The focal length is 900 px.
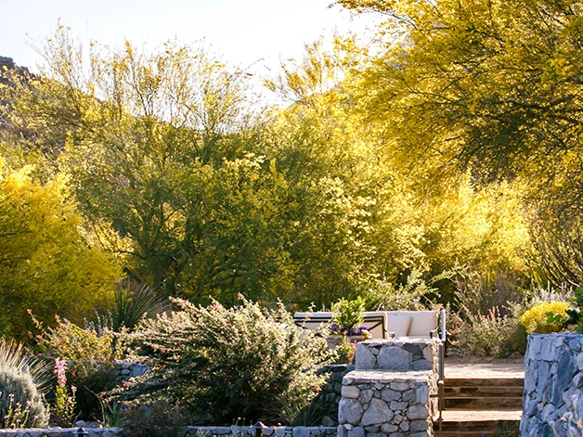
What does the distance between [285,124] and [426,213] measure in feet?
12.3

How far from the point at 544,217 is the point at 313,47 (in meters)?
15.3

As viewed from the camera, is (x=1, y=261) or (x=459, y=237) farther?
(x=459, y=237)

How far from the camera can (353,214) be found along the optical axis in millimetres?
18525

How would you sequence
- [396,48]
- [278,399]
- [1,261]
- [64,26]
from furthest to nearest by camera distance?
1. [64,26]
2. [1,261]
3. [396,48]
4. [278,399]

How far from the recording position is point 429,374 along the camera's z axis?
9742mm

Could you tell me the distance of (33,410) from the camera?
10.3 meters

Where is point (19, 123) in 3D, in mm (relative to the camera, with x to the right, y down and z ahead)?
(-7495, -2608, 25037)

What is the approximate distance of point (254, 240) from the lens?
1793 centimetres

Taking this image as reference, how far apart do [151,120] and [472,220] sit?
775cm

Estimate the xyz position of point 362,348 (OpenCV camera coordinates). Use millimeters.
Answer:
(824, 1505, 10488)

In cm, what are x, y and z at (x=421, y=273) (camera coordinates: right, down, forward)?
(268, 112, 1856)

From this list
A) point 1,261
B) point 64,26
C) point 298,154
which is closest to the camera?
point 1,261

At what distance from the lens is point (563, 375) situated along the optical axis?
657 centimetres

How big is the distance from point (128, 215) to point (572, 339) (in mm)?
13081

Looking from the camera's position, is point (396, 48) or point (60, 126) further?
point (60, 126)

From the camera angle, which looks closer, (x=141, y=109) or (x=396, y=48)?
(x=396, y=48)

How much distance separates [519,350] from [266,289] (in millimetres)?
5061

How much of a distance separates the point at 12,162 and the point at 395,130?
1555cm

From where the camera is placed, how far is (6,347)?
13.1m

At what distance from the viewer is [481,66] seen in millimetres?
11042

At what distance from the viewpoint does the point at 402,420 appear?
30.6ft

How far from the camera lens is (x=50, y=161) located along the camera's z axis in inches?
950
